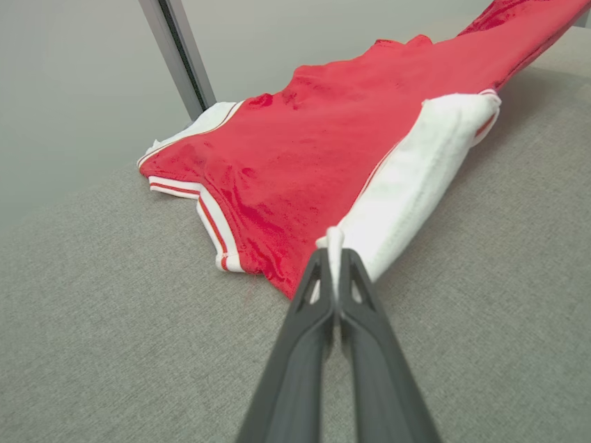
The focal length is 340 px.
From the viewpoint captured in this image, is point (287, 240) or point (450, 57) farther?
point (450, 57)

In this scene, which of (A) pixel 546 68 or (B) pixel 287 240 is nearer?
(B) pixel 287 240

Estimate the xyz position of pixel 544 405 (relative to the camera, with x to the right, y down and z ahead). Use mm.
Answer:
(123, 92, 148)

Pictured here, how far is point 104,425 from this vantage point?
18.5cm

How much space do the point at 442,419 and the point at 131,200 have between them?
0.306m

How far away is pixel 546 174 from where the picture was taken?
246 millimetres

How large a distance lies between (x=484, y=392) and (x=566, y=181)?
18.4 cm

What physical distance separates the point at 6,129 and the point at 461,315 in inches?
27.51

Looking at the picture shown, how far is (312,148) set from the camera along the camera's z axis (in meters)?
0.295

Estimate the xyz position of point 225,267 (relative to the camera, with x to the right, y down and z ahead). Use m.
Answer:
(-0.046, 0.031, 0.235)

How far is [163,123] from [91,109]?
0.391 feet

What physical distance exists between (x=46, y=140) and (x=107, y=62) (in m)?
0.164

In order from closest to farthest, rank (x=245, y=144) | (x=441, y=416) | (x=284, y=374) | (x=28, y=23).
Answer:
(x=284, y=374) → (x=441, y=416) → (x=245, y=144) → (x=28, y=23)

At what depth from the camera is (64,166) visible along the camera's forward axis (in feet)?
2.122

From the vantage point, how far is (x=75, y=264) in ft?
0.925

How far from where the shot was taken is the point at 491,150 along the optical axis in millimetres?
272

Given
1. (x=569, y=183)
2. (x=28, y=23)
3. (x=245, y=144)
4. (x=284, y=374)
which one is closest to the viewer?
(x=284, y=374)

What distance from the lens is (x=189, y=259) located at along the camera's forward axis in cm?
25.5

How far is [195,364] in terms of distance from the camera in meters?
0.197

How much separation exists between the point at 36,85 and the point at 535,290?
0.711 m

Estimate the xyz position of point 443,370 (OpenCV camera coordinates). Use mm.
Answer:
(78, 79, 169)

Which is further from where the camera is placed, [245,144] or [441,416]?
[245,144]

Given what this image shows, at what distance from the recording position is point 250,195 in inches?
10.45
